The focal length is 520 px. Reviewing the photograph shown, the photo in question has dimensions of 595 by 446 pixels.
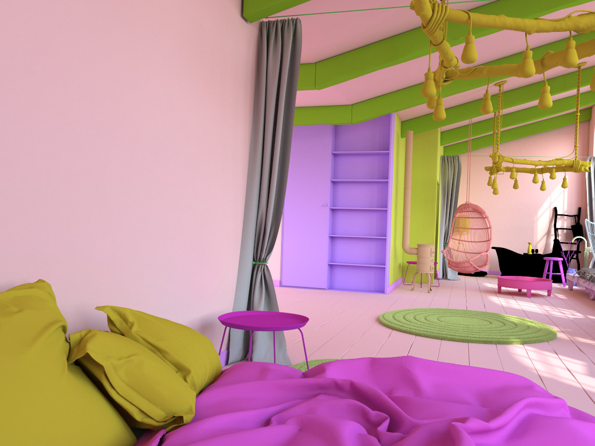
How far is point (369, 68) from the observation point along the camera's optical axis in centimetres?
567

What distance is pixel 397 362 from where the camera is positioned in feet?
7.42

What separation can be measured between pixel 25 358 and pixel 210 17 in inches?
107

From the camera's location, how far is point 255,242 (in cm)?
421

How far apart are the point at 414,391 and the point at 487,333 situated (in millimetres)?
3343

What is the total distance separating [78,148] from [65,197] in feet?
0.79

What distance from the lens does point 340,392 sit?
6.66ft

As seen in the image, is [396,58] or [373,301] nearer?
[396,58]

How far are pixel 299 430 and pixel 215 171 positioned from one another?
2.30 metres

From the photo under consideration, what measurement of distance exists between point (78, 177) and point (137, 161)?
1.50 feet

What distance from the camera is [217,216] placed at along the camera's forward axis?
3686 millimetres

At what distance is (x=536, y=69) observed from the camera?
4.02m

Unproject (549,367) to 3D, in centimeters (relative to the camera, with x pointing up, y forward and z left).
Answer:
(-111, 414, -203)

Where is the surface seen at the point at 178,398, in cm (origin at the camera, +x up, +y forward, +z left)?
(-61, 184, 43)

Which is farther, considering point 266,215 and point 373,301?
point 373,301

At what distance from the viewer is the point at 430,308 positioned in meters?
7.10

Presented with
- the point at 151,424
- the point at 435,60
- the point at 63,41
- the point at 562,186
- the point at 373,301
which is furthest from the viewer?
the point at 562,186

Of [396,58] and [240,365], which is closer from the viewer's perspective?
[240,365]

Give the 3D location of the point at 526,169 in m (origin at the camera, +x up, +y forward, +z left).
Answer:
(1.06, 9.26, -4.11)

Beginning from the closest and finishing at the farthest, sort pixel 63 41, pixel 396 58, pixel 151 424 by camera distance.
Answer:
1. pixel 151 424
2. pixel 63 41
3. pixel 396 58

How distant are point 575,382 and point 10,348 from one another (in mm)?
3691

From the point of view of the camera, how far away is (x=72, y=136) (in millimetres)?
2305

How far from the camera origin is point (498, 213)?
42.6 ft
